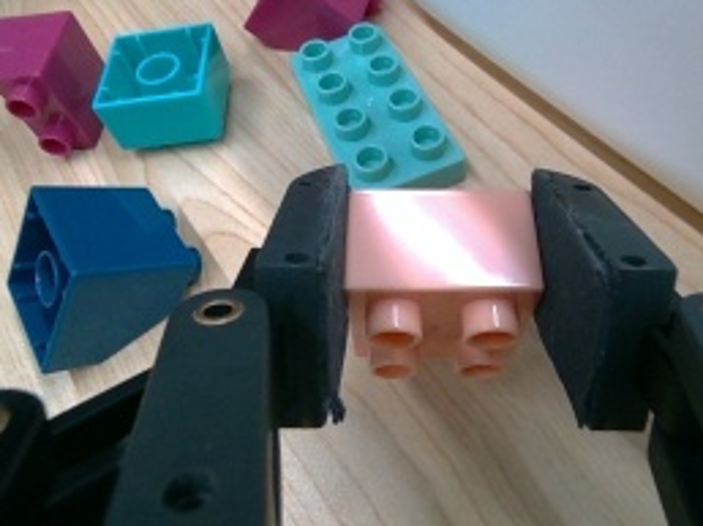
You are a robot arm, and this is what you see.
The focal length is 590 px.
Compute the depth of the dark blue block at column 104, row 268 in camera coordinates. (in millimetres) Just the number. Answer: 128
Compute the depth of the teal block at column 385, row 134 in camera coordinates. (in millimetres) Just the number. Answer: 165
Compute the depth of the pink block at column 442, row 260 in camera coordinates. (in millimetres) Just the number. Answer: 96
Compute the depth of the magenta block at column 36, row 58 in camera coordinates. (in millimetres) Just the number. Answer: 168
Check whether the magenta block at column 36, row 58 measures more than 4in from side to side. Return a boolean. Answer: False
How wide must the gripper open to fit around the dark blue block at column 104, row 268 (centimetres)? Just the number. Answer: 4.4
